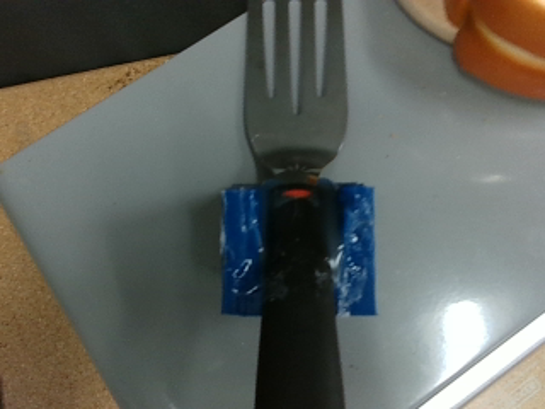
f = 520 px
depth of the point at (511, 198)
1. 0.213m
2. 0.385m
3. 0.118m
1
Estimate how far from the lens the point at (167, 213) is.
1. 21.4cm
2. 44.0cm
1
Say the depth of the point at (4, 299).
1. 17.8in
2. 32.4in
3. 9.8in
1
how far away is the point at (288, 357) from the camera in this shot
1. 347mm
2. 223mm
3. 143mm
3
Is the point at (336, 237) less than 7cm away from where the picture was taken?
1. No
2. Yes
1
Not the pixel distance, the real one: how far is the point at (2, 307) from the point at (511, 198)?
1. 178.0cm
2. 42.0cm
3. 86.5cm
2
